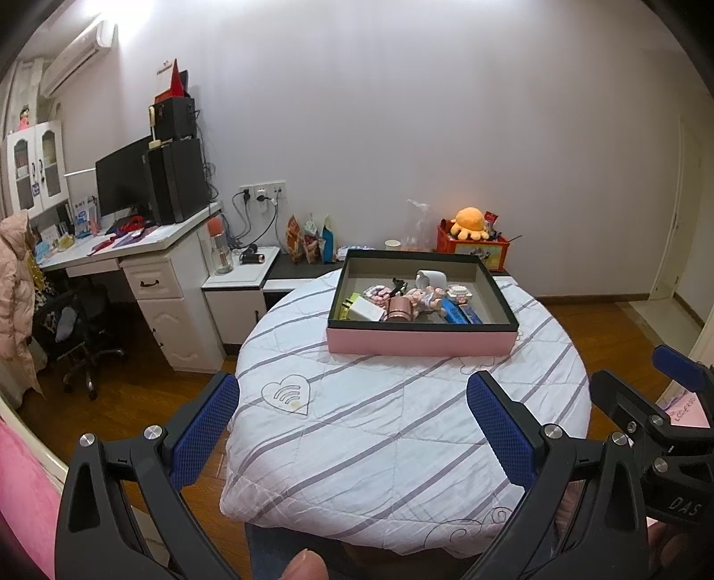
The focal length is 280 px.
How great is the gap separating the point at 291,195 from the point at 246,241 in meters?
0.363

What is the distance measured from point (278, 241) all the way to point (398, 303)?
1.145m

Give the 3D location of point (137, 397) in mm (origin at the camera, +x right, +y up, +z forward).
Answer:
(-1145, -560, 1072)

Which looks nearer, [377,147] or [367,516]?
[367,516]

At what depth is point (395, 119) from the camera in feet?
3.574

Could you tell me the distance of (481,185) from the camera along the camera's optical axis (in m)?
1.231

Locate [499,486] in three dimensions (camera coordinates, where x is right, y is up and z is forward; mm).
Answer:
(157, -202, 203)

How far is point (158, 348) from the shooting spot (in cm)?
139.8

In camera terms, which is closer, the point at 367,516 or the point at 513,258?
the point at 367,516

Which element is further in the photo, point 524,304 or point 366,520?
point 524,304

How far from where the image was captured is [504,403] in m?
0.079

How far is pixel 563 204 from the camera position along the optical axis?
1.236m

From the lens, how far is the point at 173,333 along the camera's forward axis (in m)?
1.092

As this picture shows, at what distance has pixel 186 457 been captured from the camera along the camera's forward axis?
61 millimetres

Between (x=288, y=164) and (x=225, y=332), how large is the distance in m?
0.891

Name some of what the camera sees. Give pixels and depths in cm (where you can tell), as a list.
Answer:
- desk [134,250]: 85.5 cm
- round table [402,428]: 28.6 cm
- monitor [121,183]
- shallow box [420,344]: 37.5 cm

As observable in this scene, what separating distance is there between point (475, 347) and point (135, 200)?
1.686m

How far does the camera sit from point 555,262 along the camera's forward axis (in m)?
1.443
